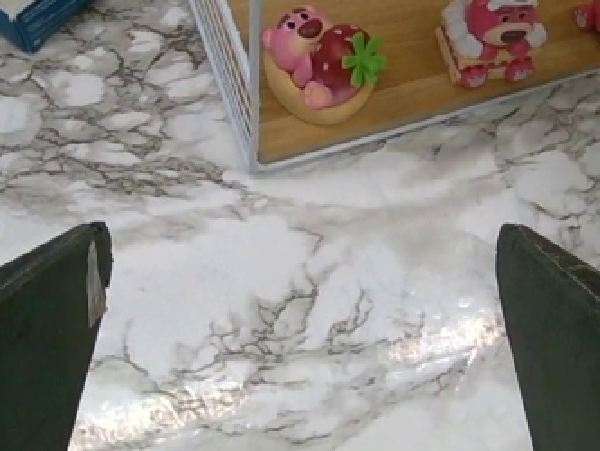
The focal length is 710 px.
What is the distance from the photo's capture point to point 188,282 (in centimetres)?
35.5

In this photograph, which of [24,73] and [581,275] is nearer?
[581,275]

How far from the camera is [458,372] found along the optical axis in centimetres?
34.8

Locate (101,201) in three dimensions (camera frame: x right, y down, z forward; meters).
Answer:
(-0.101, -0.013, 0.367)

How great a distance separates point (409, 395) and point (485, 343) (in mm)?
47

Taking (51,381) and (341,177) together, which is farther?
(341,177)

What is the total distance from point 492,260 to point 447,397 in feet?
0.245

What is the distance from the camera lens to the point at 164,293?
35.3 centimetres

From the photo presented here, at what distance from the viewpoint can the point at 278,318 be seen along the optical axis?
35.2 cm

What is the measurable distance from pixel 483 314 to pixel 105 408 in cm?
18.6

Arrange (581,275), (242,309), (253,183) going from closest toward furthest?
(581,275)
(242,309)
(253,183)

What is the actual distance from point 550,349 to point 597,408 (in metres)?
0.019

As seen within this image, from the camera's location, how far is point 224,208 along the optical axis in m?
0.369

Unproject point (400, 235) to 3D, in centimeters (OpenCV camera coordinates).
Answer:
(5.3, 0.5, 37.0)

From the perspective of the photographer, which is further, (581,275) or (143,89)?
(143,89)

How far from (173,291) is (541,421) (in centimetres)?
25.2

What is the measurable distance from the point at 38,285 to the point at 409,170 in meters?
0.287

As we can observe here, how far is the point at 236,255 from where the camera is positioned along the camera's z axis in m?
0.361

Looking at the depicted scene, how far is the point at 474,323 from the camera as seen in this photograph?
357 millimetres

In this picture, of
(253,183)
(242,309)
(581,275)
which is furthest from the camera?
(253,183)

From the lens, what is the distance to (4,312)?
107mm

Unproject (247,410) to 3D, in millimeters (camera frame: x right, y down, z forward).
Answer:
(-24, 84, 337)

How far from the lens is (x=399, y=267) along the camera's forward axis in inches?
14.34
